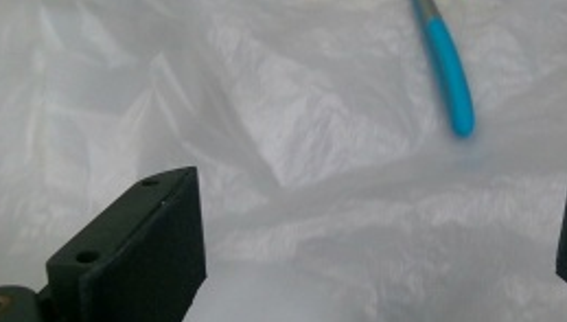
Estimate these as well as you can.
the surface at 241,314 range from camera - 158 mm
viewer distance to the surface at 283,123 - 187 mm
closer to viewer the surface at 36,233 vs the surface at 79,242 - The surface at 79,242
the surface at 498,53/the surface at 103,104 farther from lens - The surface at 103,104
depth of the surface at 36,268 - 186 mm
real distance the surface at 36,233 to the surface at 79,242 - 134 mm
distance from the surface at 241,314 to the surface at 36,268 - 83 mm
